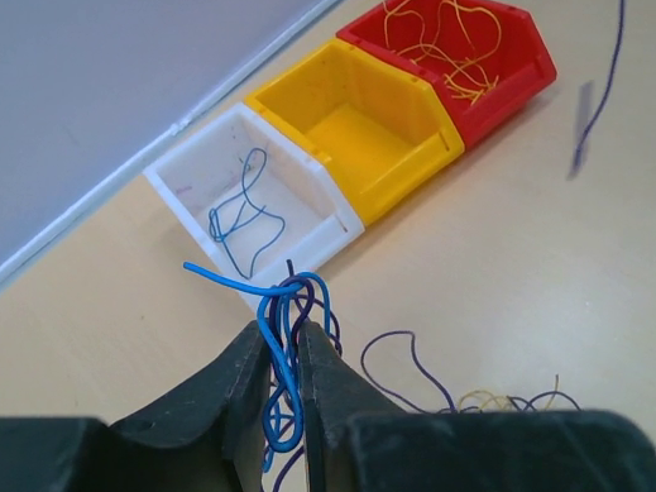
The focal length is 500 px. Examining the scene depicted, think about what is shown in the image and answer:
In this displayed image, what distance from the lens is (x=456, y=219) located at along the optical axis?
451 mm

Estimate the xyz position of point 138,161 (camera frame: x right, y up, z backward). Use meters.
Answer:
(-0.239, 0.106, -0.616)

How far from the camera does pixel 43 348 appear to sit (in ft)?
1.55

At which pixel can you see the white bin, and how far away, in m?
[195, 138], 0.474 m

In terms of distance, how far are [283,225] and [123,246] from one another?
187mm

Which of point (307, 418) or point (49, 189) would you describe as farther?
point (49, 189)

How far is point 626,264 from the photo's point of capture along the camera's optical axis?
1.284 feet

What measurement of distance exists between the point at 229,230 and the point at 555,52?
39.3 cm

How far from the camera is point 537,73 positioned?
48.5 centimetres

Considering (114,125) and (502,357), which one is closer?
(502,357)

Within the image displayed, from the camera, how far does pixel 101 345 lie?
1.503ft

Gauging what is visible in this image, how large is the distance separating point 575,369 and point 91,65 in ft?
1.79

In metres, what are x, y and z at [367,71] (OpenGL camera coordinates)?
(0.037, 0.169, -0.491)

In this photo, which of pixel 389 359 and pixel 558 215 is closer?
pixel 389 359

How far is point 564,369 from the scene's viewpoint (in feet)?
1.17

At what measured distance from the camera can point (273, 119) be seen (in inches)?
18.20

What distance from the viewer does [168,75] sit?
1.972 feet

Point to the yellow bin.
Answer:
(401,178)

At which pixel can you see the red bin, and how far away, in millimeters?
(521, 72), 477 millimeters

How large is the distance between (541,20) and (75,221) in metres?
0.59
